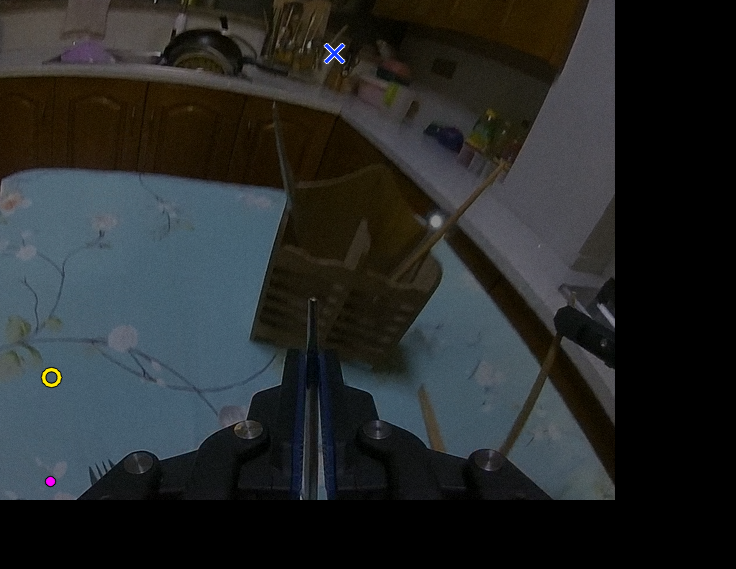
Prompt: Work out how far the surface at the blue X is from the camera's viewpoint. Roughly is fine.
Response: Close to 1561 mm.

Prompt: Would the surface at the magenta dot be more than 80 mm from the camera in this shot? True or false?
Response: True.

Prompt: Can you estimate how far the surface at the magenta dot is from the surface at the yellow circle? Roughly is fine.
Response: Just about 95 mm.

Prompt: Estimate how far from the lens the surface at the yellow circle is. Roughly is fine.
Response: The surface at the yellow circle sits about 233 mm away.

